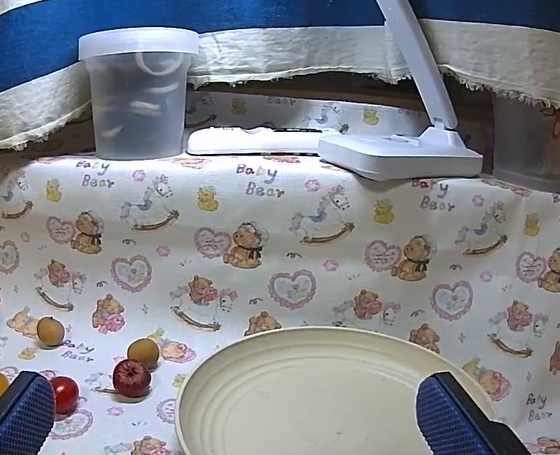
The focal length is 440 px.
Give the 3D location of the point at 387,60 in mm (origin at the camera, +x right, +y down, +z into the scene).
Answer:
(104, -156, 384)

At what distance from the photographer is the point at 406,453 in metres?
0.228

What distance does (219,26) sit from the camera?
355 millimetres

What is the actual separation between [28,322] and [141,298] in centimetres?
11.4

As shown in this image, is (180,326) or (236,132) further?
(236,132)

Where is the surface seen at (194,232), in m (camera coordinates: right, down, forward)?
(-0.067, 0.003, 0.337)

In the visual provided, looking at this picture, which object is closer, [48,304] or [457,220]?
[457,220]

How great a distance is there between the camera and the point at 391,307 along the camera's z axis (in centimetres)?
34.4

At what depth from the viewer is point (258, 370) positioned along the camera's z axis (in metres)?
0.304

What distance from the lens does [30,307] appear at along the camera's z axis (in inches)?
13.86

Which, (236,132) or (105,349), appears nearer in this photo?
(105,349)

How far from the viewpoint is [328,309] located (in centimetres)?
34.7

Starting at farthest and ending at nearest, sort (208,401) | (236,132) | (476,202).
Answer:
(236,132), (476,202), (208,401)

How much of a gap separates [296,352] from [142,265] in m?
0.143

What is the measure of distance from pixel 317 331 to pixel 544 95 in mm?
250

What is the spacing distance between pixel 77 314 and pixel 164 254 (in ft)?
0.335

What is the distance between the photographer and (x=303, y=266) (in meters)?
0.342

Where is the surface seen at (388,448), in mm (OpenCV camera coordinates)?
(68, 131, 234)

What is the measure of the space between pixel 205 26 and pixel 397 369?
32.8cm

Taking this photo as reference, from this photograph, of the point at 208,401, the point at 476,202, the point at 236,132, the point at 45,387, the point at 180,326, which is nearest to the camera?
the point at 45,387

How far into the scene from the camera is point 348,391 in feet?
0.937

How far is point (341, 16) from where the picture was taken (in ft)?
1.303

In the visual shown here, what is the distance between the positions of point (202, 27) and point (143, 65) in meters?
0.079
